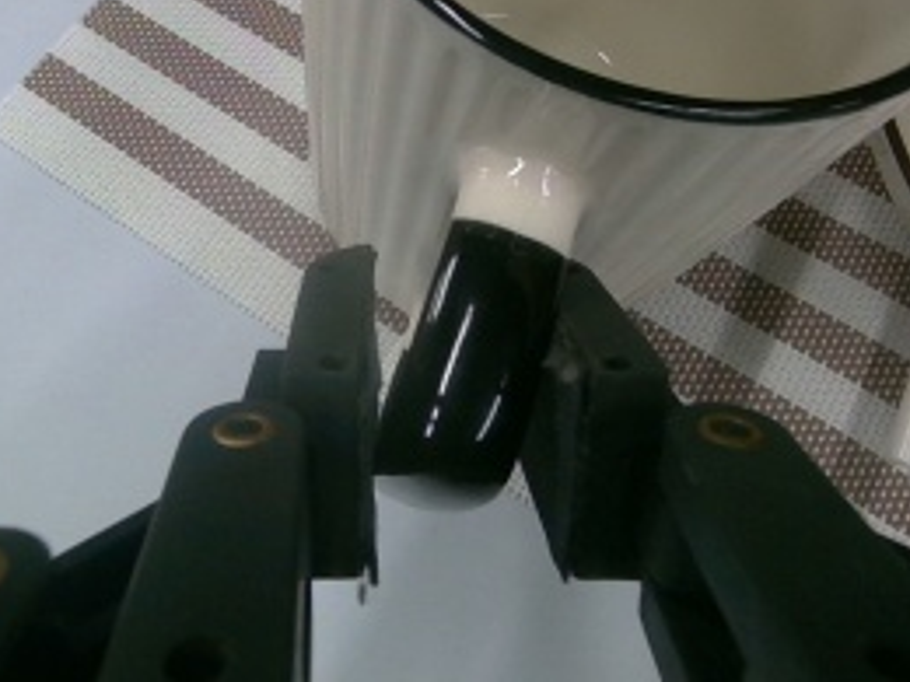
The side of the image the placemat at (152, 113) must move toward to reach the glossy black handle at (456, 410) is the right.
Considering only the image's vertical axis, the way the placemat at (152, 113) lies from the glossy black handle at (456, 410) is up.
toward the placemat at (152, 113), the camera-relative depth direction for the glossy black handle at (456, 410): farther
